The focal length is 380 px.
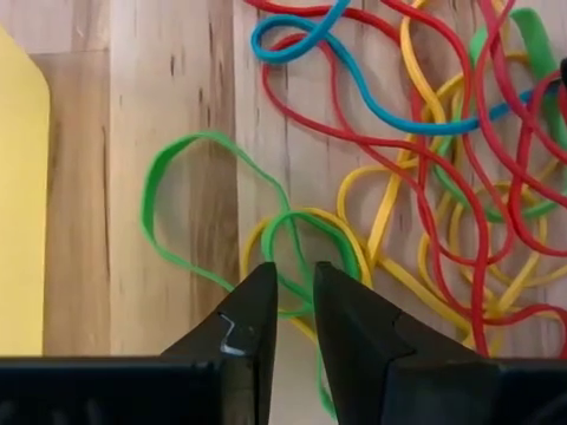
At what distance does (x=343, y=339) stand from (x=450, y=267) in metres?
0.064

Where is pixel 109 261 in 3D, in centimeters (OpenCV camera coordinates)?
(-5.9, 1.7, 12.6)

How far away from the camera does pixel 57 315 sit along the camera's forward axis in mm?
124

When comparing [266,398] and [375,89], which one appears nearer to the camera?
[266,398]

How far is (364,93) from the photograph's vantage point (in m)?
0.129

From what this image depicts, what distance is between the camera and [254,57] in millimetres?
132

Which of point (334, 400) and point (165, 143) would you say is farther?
point (165, 143)

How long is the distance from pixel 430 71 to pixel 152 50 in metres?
0.096

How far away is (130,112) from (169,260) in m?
0.053

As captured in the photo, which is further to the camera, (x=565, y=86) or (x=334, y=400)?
(x=565, y=86)

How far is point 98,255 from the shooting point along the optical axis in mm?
126

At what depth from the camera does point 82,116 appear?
0.130 metres

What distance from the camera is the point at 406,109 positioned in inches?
5.17

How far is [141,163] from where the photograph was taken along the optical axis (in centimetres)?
12.9

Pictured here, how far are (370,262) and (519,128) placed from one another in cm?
6.8

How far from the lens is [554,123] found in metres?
0.127

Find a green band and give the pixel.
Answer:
(182, 177)

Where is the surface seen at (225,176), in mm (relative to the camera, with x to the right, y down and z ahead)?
(-20, -12, 129)
